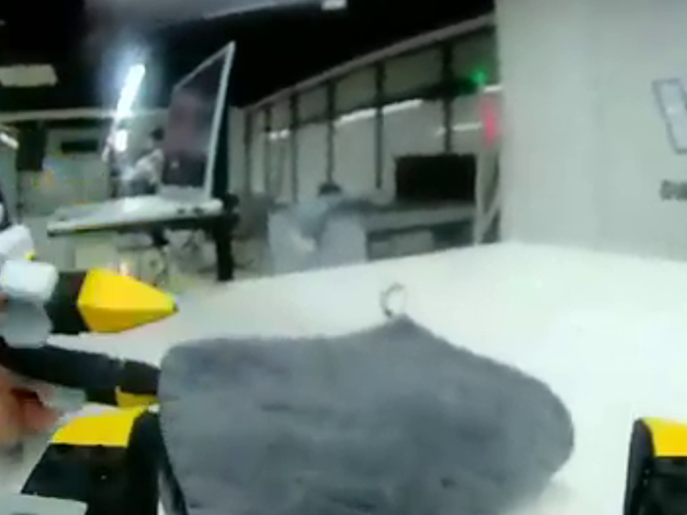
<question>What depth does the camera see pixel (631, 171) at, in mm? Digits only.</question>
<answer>2063</answer>
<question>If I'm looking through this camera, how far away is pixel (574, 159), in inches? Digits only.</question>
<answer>87.9</answer>
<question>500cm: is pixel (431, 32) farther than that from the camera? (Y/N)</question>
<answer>N.</answer>
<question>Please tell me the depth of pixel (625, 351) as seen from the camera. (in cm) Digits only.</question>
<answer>32.9</answer>
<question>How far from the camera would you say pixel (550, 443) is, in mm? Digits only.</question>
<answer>171</answer>
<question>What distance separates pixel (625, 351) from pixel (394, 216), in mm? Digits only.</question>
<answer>2067</answer>
